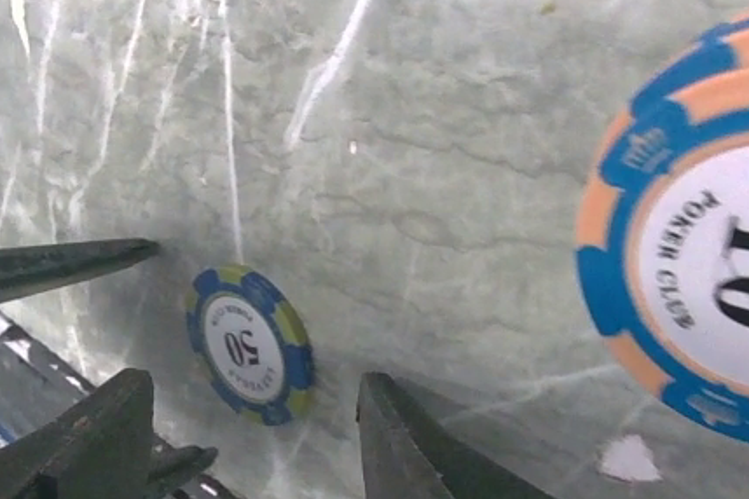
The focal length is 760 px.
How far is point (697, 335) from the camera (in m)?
0.081
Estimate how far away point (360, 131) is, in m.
0.133
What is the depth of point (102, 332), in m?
0.230
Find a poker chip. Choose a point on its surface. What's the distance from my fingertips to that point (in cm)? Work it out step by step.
Where the fingertips would meet: pixel (253, 384), depth ≈ 14.9 cm
Poker chip: pixel (245, 328), depth ≈ 17.6 cm
Ahead = object depth - fingertip depth = 17.6 - 14.9 = 2.7 cm
Right of the fingertips ≈ -0.3 cm
Down from the fingertips ≈ -1.0 cm
Distance = √(ahead² + right² + down²) = √(2.7² + (-0.3)² + (-1.0)²) = 2.9 cm
